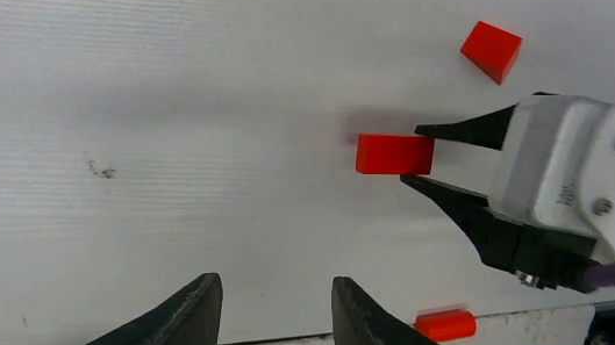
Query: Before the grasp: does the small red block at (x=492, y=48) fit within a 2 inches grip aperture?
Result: Yes.
